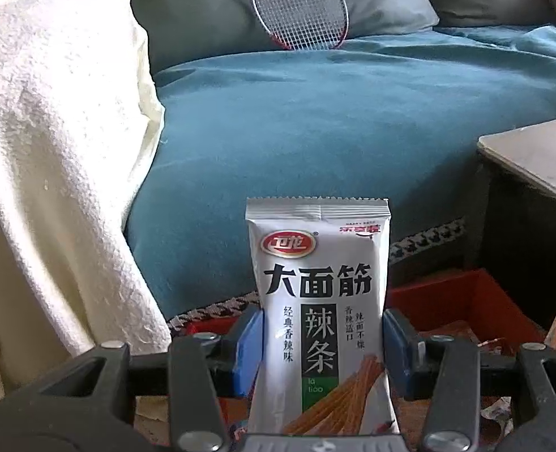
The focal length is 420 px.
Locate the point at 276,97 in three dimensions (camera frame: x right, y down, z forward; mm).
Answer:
(-4, -169, 538)

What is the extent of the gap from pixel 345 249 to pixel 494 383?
8.4 centimetres

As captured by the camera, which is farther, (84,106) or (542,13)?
(542,13)

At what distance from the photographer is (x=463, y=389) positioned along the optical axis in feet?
0.240

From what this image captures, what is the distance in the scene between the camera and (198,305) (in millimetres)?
350

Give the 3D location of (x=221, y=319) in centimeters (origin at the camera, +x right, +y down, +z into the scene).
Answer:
(-5.0, 8.1, 36.0)

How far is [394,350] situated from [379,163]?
0.277 m

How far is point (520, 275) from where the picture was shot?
0.390 meters

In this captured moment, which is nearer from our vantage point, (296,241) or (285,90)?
(296,241)

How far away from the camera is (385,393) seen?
132 millimetres

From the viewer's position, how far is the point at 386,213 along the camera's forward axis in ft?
0.549

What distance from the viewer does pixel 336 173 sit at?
365mm

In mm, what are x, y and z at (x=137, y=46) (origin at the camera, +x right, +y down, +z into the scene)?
(-239, -293, 626)

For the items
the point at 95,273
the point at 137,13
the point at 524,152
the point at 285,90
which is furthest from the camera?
the point at 137,13

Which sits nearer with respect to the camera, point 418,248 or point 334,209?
point 334,209

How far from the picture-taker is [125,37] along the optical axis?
503 mm

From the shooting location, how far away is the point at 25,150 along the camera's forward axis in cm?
25.1

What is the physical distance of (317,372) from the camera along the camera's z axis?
0.460 feet

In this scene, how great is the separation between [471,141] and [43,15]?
0.423 m

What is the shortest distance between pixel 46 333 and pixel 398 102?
443 mm

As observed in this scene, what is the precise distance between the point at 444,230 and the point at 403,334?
32.4cm

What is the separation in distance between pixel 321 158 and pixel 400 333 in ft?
0.880

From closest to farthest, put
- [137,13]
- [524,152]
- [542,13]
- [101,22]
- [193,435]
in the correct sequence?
[193,435] → [524,152] → [101,22] → [137,13] → [542,13]
